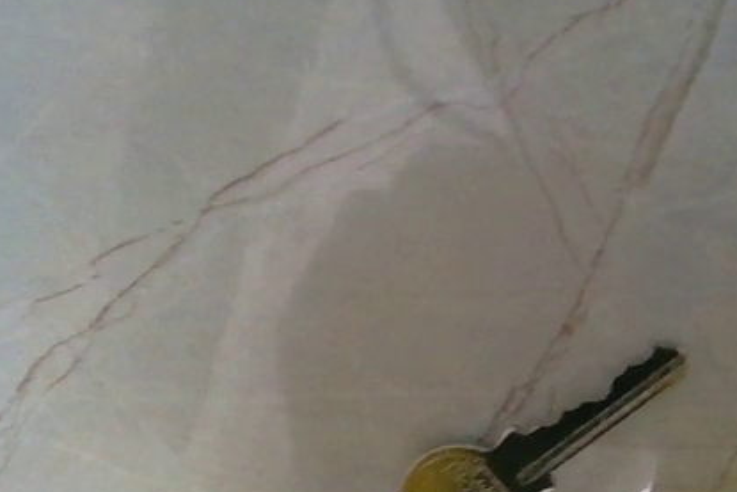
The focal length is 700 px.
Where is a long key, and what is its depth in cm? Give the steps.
Location: (523, 460)
Edges: (500, 479), (684, 365)
Size in pixels = sqrt((684 - 500)^2 + (479 - 365)^2) = 216 px
Actual size ≈ 2.6 cm
Distance from the camera = focal length * actual size / size in pixels = 700 * 2.6 / 216 = 8.4 cm
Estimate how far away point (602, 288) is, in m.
0.073
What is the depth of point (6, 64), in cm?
7.5
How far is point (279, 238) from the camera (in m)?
0.078
